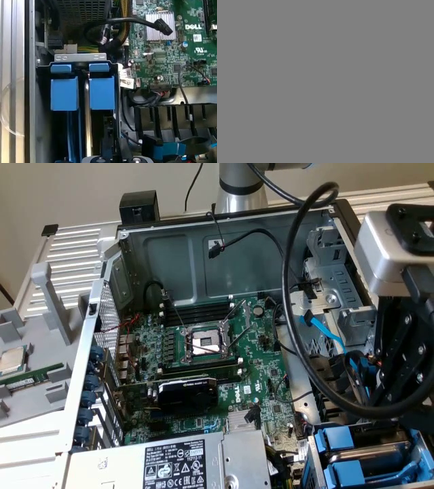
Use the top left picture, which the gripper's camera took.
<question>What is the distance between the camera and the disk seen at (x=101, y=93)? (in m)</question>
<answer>That's 0.177 metres.</answer>
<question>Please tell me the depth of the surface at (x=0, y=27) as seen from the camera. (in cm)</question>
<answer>The surface at (x=0, y=27) sits about 33.2 centimetres away.</answer>
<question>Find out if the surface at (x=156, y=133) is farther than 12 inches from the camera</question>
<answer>nope</answer>
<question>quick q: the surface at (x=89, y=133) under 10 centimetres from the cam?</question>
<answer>nope</answer>
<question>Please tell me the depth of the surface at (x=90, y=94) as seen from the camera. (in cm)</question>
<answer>I'd estimate 17.6 centimetres.</answer>
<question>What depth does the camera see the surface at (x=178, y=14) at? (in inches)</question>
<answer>Looks like 13.0 inches.</answer>
